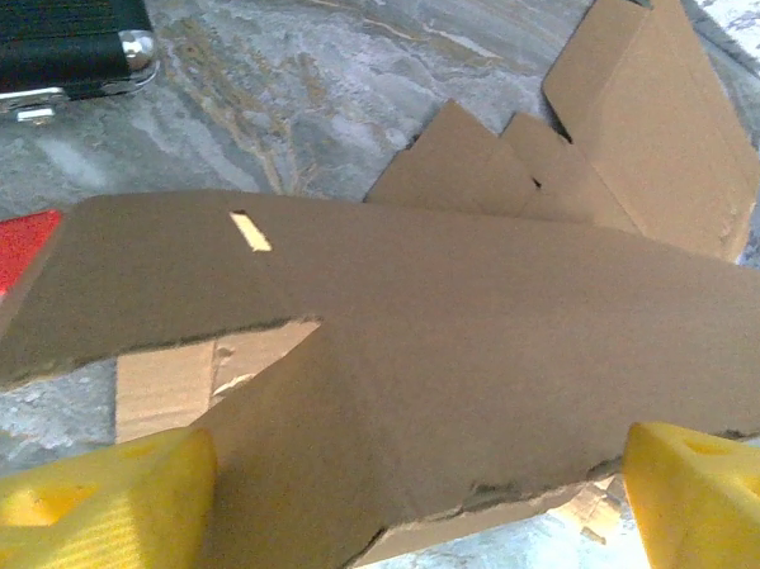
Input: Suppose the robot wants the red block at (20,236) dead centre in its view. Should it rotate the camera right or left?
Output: Left.
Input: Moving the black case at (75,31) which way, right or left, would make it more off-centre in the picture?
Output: Left.
